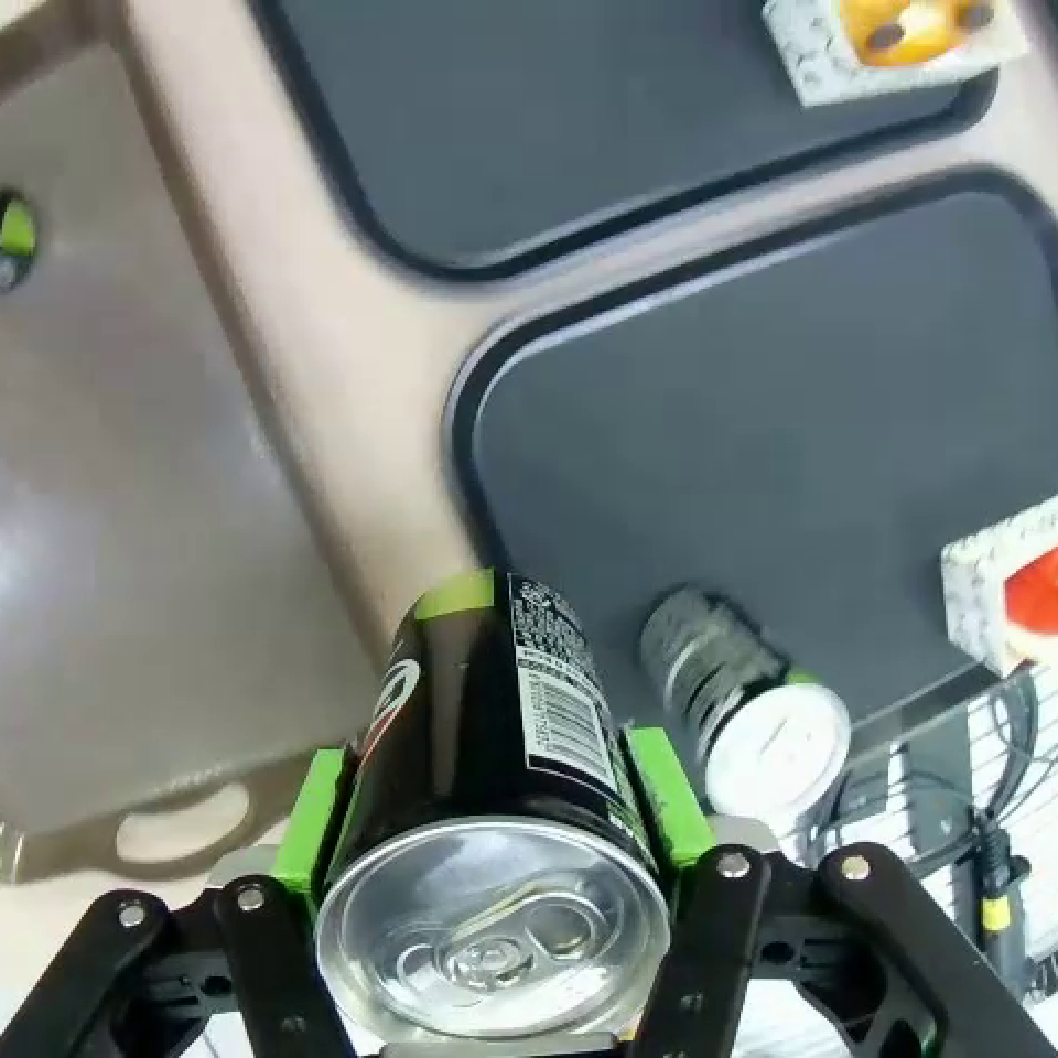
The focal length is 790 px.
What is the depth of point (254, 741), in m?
0.375
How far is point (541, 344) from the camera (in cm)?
32.6
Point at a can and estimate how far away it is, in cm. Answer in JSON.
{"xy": [492, 909], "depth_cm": 10.3}
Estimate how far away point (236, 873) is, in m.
0.106
